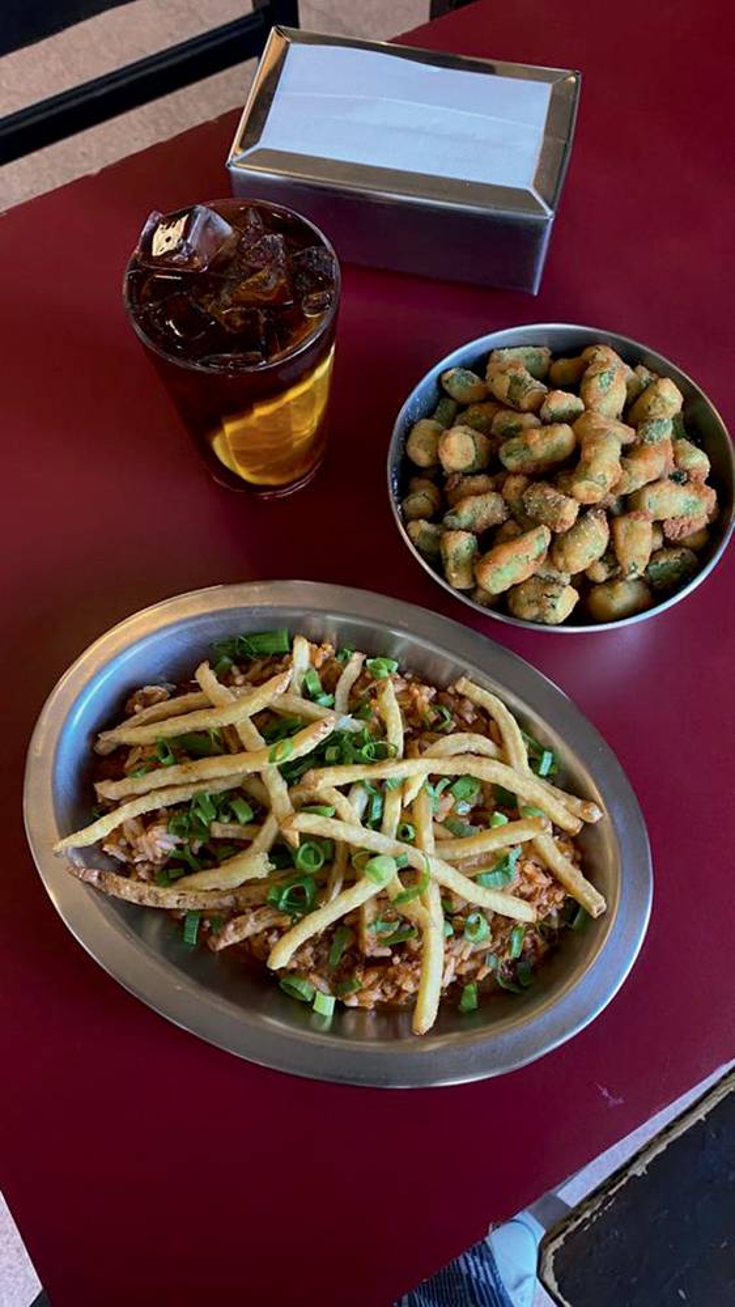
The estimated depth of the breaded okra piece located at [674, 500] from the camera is 0.683 meters.
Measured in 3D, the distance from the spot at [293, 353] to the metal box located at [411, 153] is 0.172 meters.
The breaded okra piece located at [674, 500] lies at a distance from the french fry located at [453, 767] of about 0.153 meters.
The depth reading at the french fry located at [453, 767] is 0.639 meters.
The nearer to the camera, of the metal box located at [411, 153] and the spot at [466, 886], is the spot at [466, 886].
